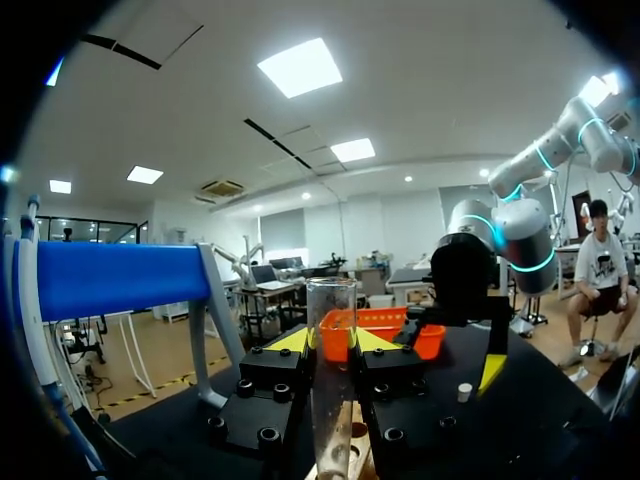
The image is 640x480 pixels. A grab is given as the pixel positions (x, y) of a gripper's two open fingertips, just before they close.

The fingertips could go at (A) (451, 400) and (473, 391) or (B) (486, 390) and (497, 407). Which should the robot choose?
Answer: A

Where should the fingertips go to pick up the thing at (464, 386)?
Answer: [[447, 396], [477, 394]]

